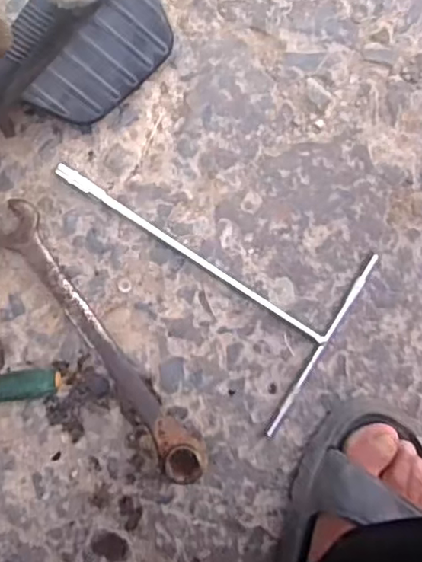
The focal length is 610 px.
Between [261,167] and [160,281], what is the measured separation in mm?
137

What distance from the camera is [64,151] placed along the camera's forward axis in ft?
1.739

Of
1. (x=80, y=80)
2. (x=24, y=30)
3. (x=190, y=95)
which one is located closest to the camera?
(x=24, y=30)

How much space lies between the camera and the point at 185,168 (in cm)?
54.4

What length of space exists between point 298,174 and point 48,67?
24.1cm

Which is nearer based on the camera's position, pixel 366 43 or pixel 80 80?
pixel 80 80

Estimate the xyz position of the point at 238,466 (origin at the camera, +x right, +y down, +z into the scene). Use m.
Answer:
(0.021, 0.154, 0.574)

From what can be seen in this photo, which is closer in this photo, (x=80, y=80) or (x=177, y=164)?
(x=80, y=80)

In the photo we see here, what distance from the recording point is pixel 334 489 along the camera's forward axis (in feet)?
1.761

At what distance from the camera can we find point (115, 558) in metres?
0.570

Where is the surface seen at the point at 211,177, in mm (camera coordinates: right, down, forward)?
(0, -96, 548)

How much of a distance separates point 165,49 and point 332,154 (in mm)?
180

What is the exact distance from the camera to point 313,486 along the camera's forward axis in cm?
55.5

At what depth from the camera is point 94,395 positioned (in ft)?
1.817

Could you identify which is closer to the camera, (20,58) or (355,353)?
(20,58)

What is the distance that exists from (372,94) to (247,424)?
319mm

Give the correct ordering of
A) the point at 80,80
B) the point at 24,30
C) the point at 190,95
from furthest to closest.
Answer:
the point at 190,95
the point at 80,80
the point at 24,30

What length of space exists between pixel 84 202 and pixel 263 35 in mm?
228

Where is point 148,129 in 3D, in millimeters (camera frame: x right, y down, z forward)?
(-57, -140, 541)

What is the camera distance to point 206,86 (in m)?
0.537

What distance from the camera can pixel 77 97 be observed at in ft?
1.611

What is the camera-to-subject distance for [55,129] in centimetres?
52.6

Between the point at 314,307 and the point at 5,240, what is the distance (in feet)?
0.917
